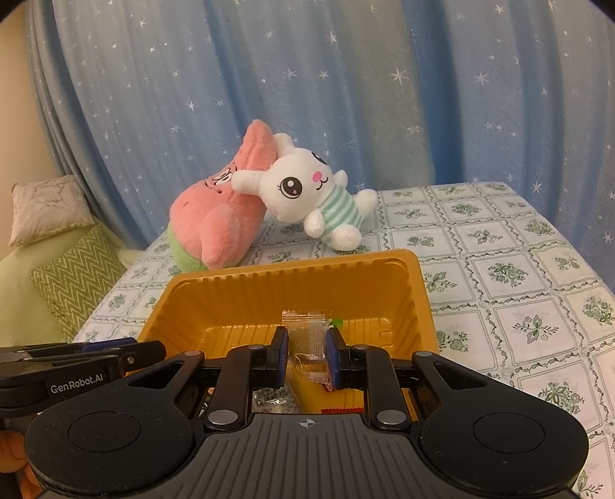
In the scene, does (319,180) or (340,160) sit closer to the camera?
(319,180)

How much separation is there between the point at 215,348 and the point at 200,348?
0.02m

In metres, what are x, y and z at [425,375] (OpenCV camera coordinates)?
(0.034, 0.032, 0.074)

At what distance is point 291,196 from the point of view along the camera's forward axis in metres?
0.36

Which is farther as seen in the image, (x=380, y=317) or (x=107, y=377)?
(x=380, y=317)

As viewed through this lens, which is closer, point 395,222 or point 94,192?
point 395,222

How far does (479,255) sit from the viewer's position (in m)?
0.33

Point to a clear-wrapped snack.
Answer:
(308, 338)

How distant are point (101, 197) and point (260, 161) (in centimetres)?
110.4

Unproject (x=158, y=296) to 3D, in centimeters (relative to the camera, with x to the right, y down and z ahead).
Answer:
(-24.2, 5.0, 42.6)

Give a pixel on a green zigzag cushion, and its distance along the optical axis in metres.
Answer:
(77, 276), 0.873 metres

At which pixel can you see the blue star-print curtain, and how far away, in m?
(346, 96), 0.557 m

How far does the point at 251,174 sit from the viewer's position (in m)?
0.36

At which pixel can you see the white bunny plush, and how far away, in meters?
(304,196), 0.365 meters

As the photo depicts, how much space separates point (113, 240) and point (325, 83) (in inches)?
44.13

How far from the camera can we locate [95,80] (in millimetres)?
718

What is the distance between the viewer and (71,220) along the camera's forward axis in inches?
36.85

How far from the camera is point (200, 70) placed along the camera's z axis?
23.64 inches

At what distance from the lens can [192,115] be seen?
681 mm

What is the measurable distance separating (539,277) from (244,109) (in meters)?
0.77

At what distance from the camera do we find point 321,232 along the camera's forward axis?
379 mm
